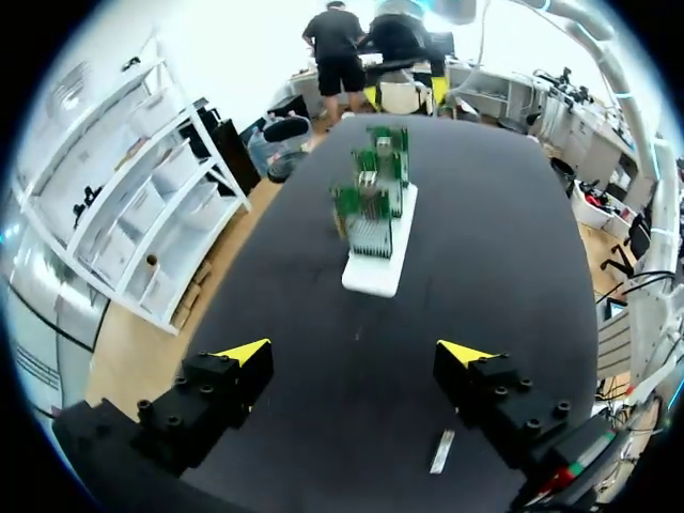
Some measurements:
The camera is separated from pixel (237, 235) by 157.0 centimeters.
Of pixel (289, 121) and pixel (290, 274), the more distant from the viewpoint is pixel (289, 121).
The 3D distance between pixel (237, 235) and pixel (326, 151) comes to 130.4 centimeters.
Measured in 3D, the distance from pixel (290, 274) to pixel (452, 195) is 33.0 centimeters.
